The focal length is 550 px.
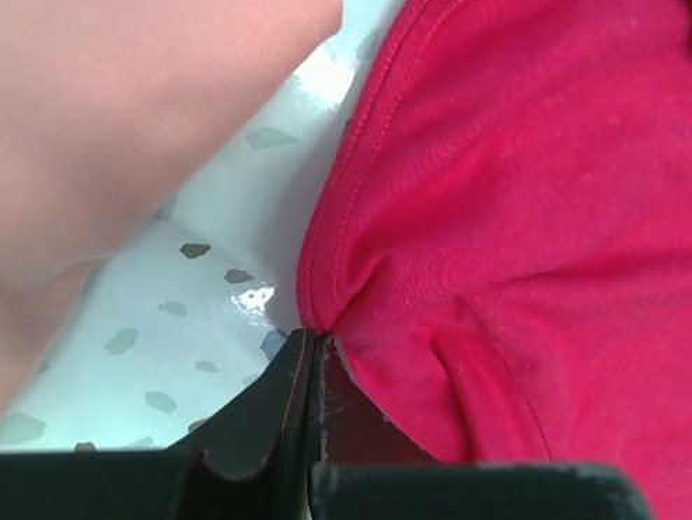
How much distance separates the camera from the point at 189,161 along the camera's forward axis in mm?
133

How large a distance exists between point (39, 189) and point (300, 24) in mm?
68

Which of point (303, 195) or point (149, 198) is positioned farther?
point (303, 195)

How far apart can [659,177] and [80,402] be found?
0.220 meters

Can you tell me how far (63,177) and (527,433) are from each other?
18.2 centimetres

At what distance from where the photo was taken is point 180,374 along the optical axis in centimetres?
18.5

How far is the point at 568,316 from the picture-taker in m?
0.213

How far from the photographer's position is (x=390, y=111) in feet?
0.545

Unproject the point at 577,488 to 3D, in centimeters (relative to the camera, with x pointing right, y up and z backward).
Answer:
(1.4, -1.4, -3.3)

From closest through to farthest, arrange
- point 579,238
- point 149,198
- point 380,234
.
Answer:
1. point 149,198
2. point 380,234
3. point 579,238

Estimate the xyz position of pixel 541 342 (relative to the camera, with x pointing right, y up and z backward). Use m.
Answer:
(0.075, -0.032, -0.209)

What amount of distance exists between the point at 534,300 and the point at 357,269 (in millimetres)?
75

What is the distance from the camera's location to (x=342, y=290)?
170 mm

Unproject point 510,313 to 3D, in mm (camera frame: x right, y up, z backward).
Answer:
(60, -19, -200)

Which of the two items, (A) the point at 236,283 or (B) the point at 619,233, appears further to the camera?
(B) the point at 619,233

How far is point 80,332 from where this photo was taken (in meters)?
0.172

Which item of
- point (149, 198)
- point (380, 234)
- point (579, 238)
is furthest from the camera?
point (579, 238)

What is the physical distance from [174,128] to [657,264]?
18.5cm

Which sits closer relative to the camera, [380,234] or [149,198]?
[149,198]

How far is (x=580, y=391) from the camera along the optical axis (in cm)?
23.0

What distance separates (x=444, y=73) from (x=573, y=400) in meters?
0.146

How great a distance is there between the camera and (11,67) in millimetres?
110

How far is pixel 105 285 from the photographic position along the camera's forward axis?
0.555ft
